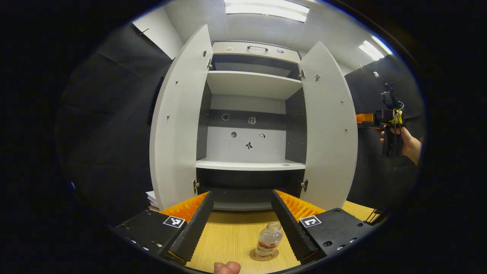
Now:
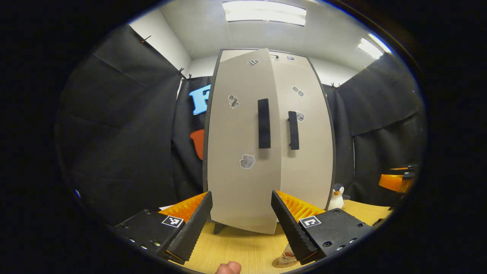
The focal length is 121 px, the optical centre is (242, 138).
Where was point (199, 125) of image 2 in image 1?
hidden
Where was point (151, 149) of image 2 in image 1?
[140, 134]
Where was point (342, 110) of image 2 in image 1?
hidden
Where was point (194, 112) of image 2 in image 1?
hidden
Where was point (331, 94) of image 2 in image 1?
hidden
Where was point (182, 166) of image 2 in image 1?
hidden
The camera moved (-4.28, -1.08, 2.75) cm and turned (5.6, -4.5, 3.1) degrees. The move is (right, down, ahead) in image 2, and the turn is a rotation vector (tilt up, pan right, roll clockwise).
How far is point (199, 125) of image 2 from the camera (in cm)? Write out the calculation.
Same point in image 1: hidden, so can't triangulate
Estimated depth ~ 94.9 cm
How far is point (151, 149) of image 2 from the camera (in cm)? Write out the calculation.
Same point in image 1: (140, 134)
Lens distortion: too large to triangulate
Estimated depth ~ 65.6 cm
